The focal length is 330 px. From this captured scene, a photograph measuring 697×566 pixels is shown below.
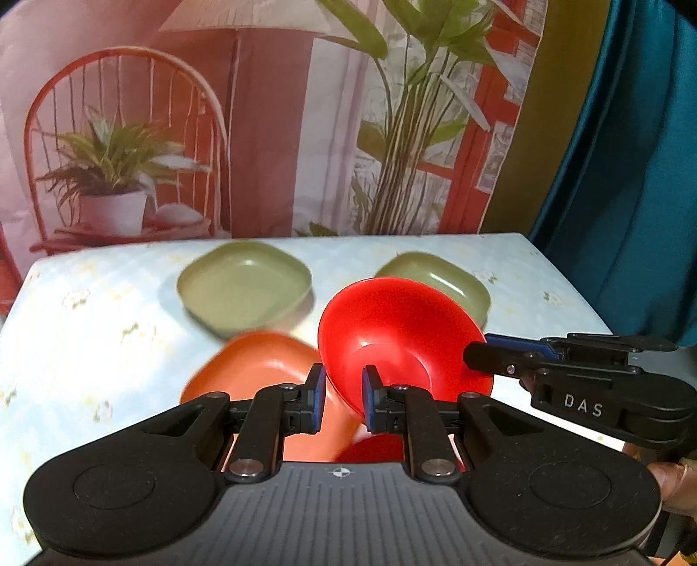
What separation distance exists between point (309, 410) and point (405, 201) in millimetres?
518

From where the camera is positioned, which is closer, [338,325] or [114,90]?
[338,325]

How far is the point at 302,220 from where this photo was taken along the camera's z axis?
1.793 ft

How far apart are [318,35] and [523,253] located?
524 millimetres

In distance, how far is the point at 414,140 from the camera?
48.6 cm

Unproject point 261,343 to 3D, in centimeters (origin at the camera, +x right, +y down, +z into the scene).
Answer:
(-7.1, 4.3, 28.8)

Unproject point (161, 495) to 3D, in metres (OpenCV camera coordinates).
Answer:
(-0.034, 0.038, 0.047)

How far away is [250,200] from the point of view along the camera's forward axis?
1.649 feet

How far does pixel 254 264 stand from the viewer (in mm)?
403

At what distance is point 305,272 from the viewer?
1.286ft

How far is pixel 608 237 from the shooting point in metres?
0.46

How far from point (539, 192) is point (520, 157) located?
12.4 centimetres

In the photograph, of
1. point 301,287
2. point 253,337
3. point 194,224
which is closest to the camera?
point 253,337

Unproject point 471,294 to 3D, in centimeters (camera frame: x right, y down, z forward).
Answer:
(16.8, -0.1, 40.1)

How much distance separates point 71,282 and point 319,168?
417 mm

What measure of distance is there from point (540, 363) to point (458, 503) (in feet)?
0.41

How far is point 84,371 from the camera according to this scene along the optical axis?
24.6 centimetres

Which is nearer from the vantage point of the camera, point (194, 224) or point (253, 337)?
point (253, 337)

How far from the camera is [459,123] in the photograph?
47.5 centimetres

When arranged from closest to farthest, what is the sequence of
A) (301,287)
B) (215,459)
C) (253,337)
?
(215,459)
(253,337)
(301,287)

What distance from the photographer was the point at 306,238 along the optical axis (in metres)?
0.50

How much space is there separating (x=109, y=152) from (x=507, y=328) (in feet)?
2.09

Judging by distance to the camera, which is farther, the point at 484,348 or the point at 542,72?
the point at 542,72
